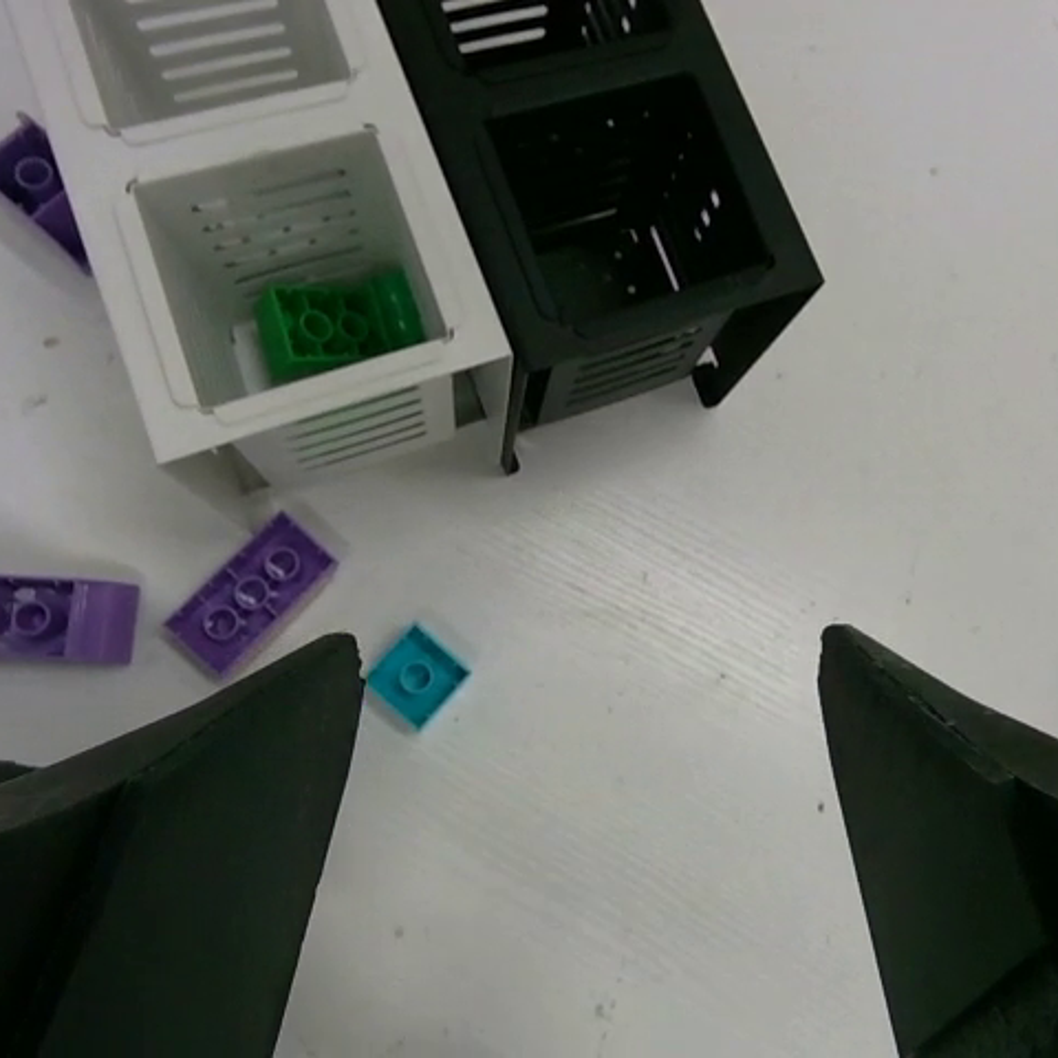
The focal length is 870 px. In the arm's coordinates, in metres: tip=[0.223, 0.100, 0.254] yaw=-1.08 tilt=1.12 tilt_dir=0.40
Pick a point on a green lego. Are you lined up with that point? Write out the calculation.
Green lego: at (314, 329)
Where the gripper would land if lowered vertically: (510, 709)
Error right in the picture ≈ -0.083 m
Error up in the picture ≈ 0.145 m
Picture right, in the arm's axes = (cos(yaw), sin(yaw)) = (cos(-1.08), sin(-1.08)) = (0.471, -0.882)
Picture up, in the arm's axes = (-sin(yaw), cos(yaw)) = (0.882, 0.471)
Move = error right * picture right + error up * picture up = -0.083 * (0.471, -0.882) + 0.145 * (0.882, 0.471) = (0.089, 0.142) m
New position = tip + move = (0.223, 0.100) + (0.089, 0.142) = (0.312, 0.242) m
Length of the move = sqrt(0.089^2 + 0.142^2) = 0.168 m
Lined up (within 0.02 m)? 0.168 >= 0.02, so no
